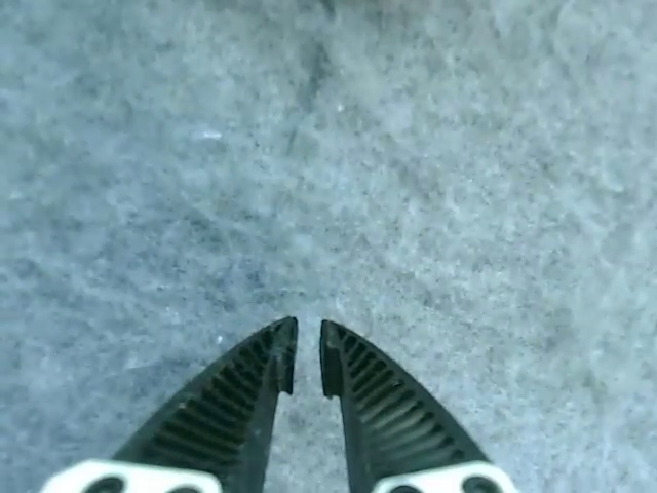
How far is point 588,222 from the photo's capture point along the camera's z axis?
0.148 metres

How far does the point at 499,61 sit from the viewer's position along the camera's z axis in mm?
146

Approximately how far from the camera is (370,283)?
134mm

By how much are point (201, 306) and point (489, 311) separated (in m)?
0.084

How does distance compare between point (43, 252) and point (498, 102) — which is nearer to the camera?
point (43, 252)

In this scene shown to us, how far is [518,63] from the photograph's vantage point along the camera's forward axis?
0.483 feet

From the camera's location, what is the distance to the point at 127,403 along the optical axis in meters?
0.121

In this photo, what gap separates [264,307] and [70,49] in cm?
8.6

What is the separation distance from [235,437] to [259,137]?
0.081m

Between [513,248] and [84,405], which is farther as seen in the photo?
[513,248]

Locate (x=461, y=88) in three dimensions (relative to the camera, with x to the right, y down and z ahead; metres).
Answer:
(0.037, -0.049, 0.143)

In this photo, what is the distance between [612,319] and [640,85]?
7.9cm

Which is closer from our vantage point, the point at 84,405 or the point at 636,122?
the point at 84,405

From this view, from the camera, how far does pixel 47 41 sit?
123mm

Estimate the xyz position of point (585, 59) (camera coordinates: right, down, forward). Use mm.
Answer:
(80, -62, 152)

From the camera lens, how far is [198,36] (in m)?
0.130

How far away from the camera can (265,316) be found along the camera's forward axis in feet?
0.420

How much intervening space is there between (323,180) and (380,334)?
0.156 feet

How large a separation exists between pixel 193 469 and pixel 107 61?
0.107 m

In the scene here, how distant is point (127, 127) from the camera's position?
0.125 m

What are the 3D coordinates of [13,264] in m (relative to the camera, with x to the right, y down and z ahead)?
(-0.083, 0.004, 0.118)
